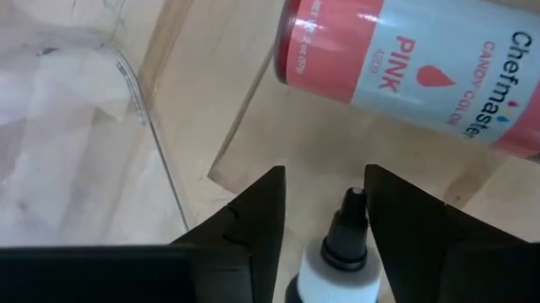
**Question:** Which side of the fingers is the pink Chefmaster bottle on, and how far over?
**Answer:** 2.2 centimeters to the right

**Question:** To center the gripper's aim on the pink Chefmaster bottle, which vertical direction in the camera picture?
**Answer:** up

